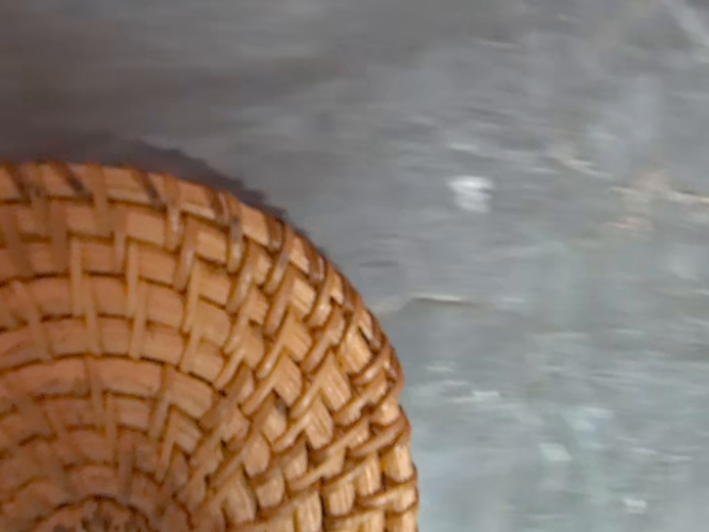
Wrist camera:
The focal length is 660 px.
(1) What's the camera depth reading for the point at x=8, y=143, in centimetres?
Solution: 7.9
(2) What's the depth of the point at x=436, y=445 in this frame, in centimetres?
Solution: 11.5
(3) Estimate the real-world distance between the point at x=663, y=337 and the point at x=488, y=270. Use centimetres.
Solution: 4.0
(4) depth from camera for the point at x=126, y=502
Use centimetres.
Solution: 8.5
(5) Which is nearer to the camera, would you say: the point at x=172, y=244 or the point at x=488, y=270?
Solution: point at x=172, y=244
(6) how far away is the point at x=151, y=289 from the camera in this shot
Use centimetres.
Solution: 8.4
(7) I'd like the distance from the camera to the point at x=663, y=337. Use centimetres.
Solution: 13.2
